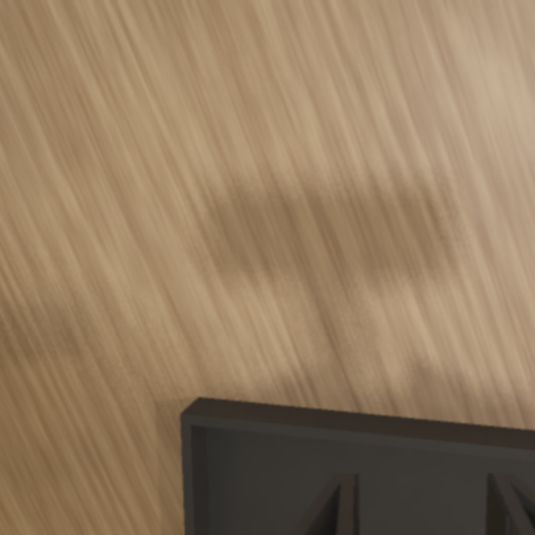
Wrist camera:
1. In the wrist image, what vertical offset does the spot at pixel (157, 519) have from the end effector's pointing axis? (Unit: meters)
down by 0.105
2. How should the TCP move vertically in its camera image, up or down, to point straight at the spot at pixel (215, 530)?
down
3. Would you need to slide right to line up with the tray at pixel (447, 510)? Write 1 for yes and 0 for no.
1
